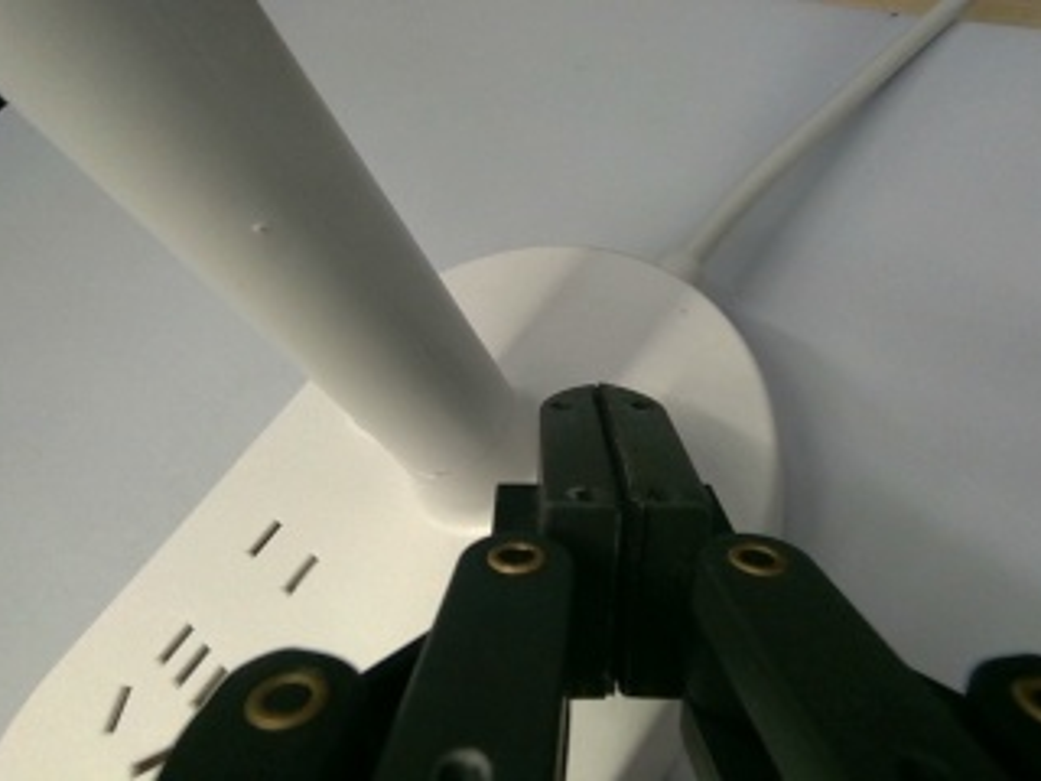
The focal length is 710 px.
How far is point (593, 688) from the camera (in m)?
0.075
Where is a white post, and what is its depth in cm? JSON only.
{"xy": [161, 89], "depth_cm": 5.8}
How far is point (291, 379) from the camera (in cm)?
20.1
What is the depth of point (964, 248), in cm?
15.2
